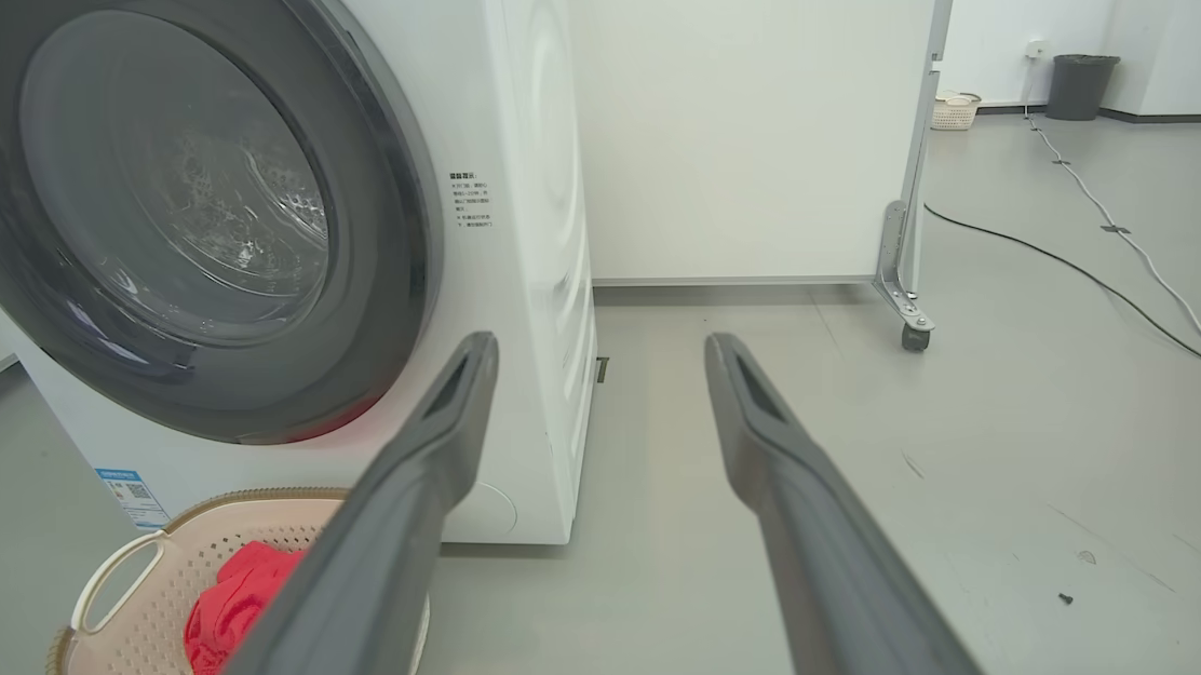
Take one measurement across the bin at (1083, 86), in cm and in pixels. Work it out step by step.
Physical span: about 22.7 cm
Edge pixels: (1051, 81), (1105, 91)
Span in the image = sqrt((1105 - 1051)^2 + (91 - 81)^2) = 55 px
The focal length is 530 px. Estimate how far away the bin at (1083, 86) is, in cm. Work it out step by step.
Depth = focal length * physical span / span in the image = 530 * 22.7 / 55 = 218.7 cm
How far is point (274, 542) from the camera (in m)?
0.582
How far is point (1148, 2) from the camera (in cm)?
209.4
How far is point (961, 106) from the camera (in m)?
2.439
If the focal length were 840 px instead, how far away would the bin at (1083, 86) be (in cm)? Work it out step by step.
Depth = focal length * physical span / span in the image = 840 * 22.7 / 55 = 346.7 cm
